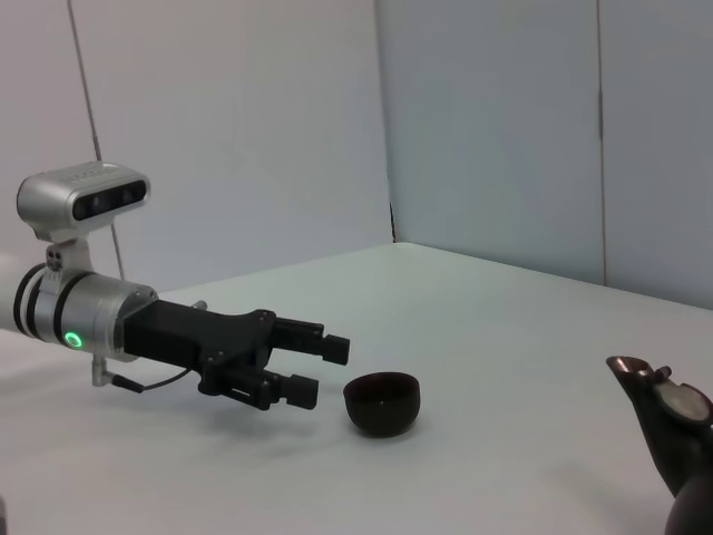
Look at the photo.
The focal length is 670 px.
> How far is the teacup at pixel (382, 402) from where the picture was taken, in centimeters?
43.2
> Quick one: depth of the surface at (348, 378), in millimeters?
544
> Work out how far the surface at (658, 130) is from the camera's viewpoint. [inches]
24.7
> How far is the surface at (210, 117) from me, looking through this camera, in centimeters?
86.2
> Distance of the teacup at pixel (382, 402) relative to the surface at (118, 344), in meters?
0.186
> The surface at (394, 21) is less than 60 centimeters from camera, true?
no
